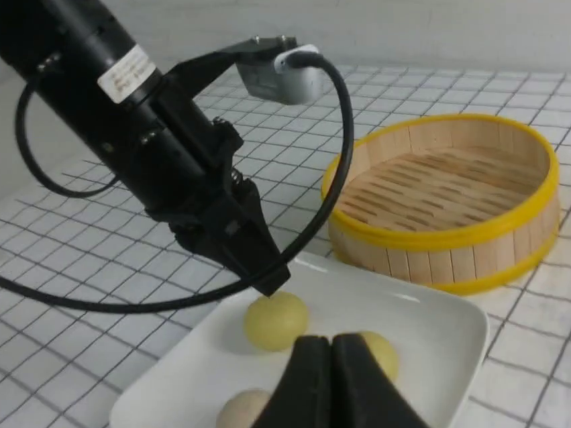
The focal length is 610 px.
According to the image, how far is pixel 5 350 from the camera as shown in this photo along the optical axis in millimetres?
636

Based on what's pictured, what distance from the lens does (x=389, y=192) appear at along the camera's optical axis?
63.9 centimetres

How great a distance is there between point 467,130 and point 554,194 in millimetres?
153

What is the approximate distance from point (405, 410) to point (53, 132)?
105.9 centimetres

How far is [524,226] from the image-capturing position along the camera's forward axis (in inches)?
19.98

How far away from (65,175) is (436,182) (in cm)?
62.3

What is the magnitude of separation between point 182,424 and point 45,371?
0.184m

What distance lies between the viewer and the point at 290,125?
3.008 feet

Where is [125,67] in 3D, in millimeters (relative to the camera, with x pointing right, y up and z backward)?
(-82, 76, -319)

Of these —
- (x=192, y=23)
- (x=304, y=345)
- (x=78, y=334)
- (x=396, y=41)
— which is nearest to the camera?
(x=304, y=345)

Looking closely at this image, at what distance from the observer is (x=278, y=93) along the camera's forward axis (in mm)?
367

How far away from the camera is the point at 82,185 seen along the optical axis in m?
0.937

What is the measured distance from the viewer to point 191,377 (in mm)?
522

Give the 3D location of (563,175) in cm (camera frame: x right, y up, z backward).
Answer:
(29.6, 4.1, -64.1)

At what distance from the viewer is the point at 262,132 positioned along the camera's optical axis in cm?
92.5

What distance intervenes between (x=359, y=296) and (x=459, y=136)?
0.235 m

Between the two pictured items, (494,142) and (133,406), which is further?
(494,142)

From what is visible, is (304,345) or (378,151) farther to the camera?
(378,151)

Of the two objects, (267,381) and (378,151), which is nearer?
(267,381)

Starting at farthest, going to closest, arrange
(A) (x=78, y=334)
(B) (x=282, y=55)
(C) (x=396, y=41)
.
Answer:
(C) (x=396, y=41), (A) (x=78, y=334), (B) (x=282, y=55)

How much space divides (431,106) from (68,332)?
0.558 metres

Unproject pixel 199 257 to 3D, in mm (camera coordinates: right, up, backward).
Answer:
(-96, -49, -684)

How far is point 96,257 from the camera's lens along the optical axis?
74.3 cm
